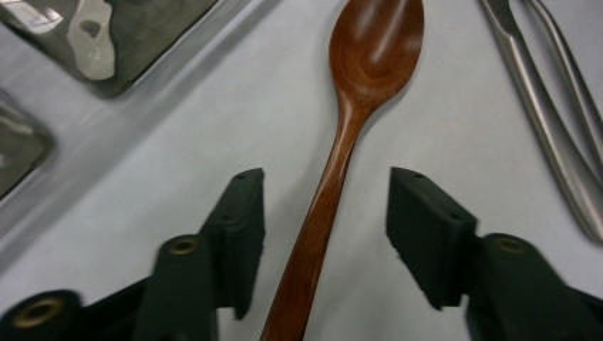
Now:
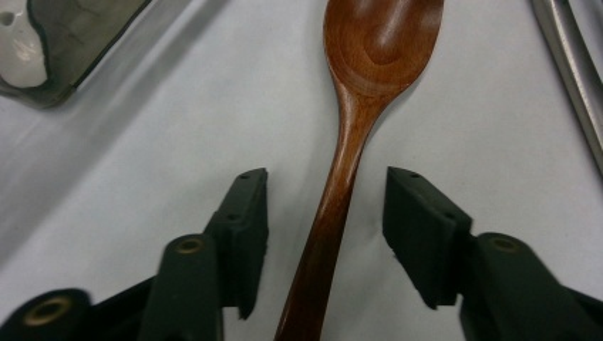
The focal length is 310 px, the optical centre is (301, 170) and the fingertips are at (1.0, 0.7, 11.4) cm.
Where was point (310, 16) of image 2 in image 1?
[320, 39]
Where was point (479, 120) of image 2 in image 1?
[454, 126]
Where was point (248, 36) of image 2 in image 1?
[270, 51]
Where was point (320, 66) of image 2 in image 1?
[325, 77]
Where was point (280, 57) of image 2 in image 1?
[295, 69]
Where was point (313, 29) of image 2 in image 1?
[321, 48]
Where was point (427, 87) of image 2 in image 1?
[411, 98]
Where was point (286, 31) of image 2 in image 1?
[300, 50]
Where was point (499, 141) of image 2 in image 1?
[471, 144]
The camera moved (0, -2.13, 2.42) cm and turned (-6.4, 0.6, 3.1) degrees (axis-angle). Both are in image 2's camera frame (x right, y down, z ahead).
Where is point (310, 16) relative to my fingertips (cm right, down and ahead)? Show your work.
Match in image 1: (320, 39)
Lens distortion: small
Corrected for the turn = (320, 39) rotated by (6.4, -0.6, -3.1) degrees = (309, -5)
Shift in y = -5 − 16 = -21 px
Pixels from centre = -5 − 170 = -175 px
Depth = (focal length × move down − pixels from centre × move ahead) ÷ shift = (310 × (-2.13) − (-175) × 2.42) ÷ (-21) = (-660.3 − (-423.5)) ÷ (-21) = -236.8 ÷ (-21) = 11.3 cm
Right of the camera = (x − centre x) × depth ÷ focal length = (310 − 301) × 11.3 ÷ 310 = 0.3 cm
Down from the camera = (y − centre y) × depth ÷ focal length = (16 − 170) × 11.3 ÷ 310 = -5.6 cm
From the fingertips = (right, down, depth) − fingertips = (0.3, -5.6, 11.3) − (1.0, 0.7, 11.4) = (-0.7, -6.3, -0.1) cm
Between the fingers? no
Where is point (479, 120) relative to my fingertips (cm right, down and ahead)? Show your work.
Match in image 1: (454, 126)
Lens distortion: small
Corrected for the turn = (454, 126) rotated by (6.4, -0.6, -3.1) degrees = (450, 82)
Shift in y = 82 − 120 = -38 px
Pixels from centre = 82 − 170 = -88 px
Depth = (focal length × move down − pixels from centre × move ahead) ÷ shift = (310 × (-2.13) − (-88) × 2.42) ÷ (-38) = (-660.3 − (-212.96)) ÷ (-38) = -447.34 ÷ (-38) = 11.8 cm
Right of the camera ≈ 6.9 cm
Down from the camera ≈ -2.0 cm
From the fingertips = (right, down, depth) − fingertips = (6.9, -2.0, 11.8) − (1.0, 0.7, 11.4) = (5.9, -2.7, 0.4) cm
Between the fingers? no
